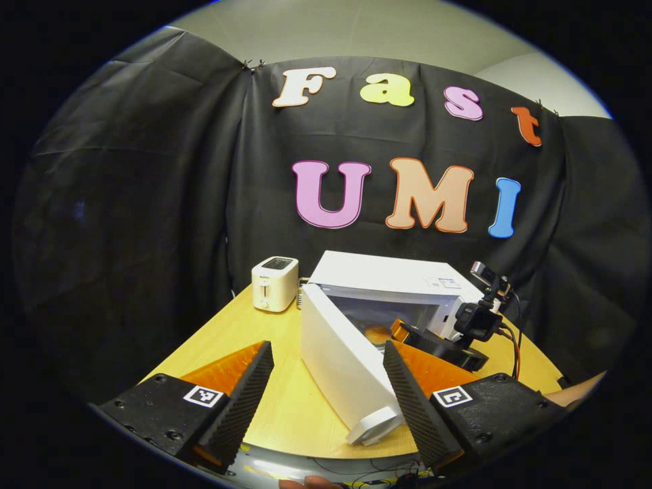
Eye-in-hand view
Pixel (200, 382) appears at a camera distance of 74 mm.
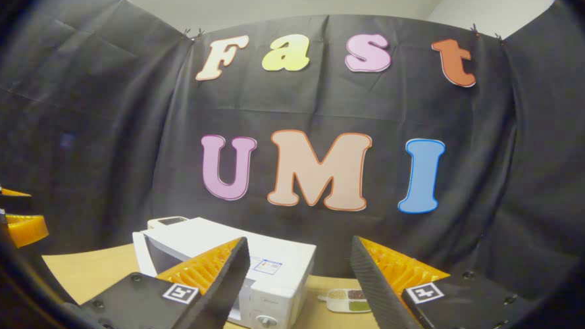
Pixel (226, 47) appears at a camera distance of 901 mm.
